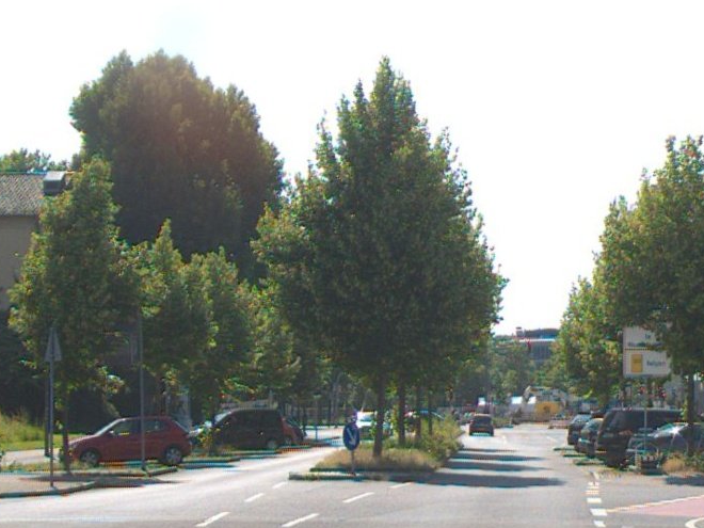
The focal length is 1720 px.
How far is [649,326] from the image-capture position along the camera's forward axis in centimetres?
4314

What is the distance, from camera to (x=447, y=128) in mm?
45393

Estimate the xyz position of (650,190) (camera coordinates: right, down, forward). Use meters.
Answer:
(7.44, -1.76, 42.81)

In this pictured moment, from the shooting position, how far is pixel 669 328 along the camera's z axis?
43.0 m

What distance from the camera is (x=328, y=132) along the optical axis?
4487 centimetres

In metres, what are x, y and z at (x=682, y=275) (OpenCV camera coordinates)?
(8.02, 0.25, 41.57)

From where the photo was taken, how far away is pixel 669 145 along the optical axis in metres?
43.4

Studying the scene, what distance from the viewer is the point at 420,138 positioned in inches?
1742

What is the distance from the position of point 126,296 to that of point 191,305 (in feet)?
36.5

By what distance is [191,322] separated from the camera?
55.2 m

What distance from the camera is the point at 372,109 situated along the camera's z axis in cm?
4414

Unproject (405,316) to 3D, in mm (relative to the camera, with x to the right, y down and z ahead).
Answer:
(1323, 1210, 42262)

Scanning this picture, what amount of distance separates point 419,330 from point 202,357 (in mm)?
15461

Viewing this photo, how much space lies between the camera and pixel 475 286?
43714 millimetres
